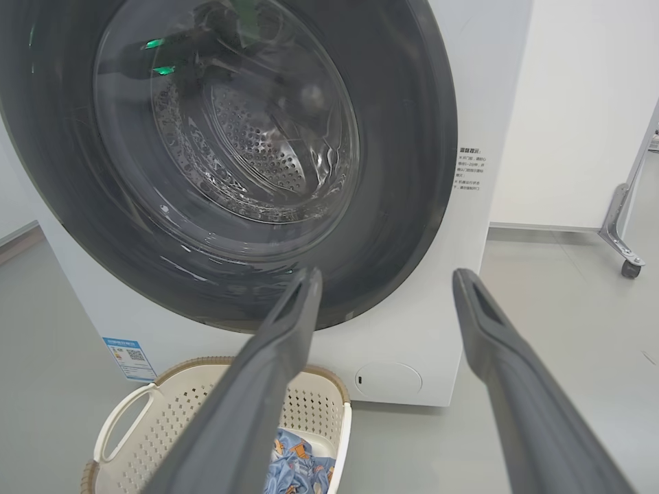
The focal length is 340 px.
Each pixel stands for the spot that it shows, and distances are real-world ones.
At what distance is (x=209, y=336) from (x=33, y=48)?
1.240 feet

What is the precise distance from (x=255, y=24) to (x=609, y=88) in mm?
904

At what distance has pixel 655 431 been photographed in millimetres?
481

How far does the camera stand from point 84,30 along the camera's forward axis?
0.907 ft

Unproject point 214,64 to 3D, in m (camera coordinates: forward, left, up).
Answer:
(0.316, 0.103, 0.164)

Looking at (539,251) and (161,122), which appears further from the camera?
(539,251)

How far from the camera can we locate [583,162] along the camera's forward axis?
0.845 meters

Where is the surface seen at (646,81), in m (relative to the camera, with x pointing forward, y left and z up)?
(0.722, -0.775, 0.408)

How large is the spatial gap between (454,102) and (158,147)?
10.65 inches

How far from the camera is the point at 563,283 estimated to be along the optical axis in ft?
2.700

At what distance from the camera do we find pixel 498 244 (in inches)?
39.88

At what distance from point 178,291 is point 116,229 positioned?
82 mm

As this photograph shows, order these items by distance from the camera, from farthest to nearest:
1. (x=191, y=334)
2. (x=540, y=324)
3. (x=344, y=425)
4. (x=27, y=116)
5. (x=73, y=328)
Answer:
(x=73, y=328), (x=540, y=324), (x=191, y=334), (x=344, y=425), (x=27, y=116)

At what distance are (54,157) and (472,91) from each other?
36.1 cm

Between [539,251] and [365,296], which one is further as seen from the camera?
[539,251]

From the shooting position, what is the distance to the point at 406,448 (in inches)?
20.10

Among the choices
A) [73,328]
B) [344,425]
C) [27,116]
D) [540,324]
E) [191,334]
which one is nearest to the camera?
[27,116]

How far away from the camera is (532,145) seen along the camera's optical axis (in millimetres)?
848

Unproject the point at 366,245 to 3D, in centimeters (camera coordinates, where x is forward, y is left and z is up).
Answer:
(34.6, -3.8, 0.1)

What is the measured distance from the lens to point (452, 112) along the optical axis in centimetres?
26.3

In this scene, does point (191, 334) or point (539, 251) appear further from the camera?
point (539, 251)

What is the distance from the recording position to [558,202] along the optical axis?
912 millimetres

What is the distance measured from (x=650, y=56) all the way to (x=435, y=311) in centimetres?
86.9
